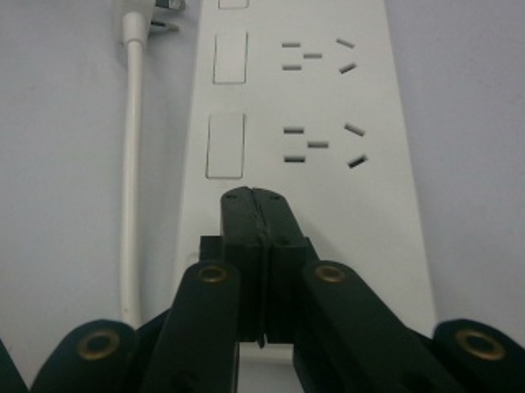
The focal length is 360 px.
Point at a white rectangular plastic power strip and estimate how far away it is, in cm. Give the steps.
Location: (297, 130)
Edge pixels: (186, 167), (409, 167)
Apparent size = 409 - 186 = 223 px
Real size ≈ 8.2 cm
Distance from the camera = focal length · real size / apparent size = 360 · 8.2 / 223 = 13.2 cm
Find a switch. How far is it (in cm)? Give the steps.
Location: (225, 130)
Edge pixels: (209, 145), (243, 145)
Apparent size = 243 - 209 = 34 px
Real size ≈ 1.3 cm
Distance from the camera = focal length · real size / apparent size = 360 · 1.3 / 34 = 13.8 cm
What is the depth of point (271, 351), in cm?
9.9
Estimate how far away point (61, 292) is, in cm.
14.8
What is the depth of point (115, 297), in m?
0.14
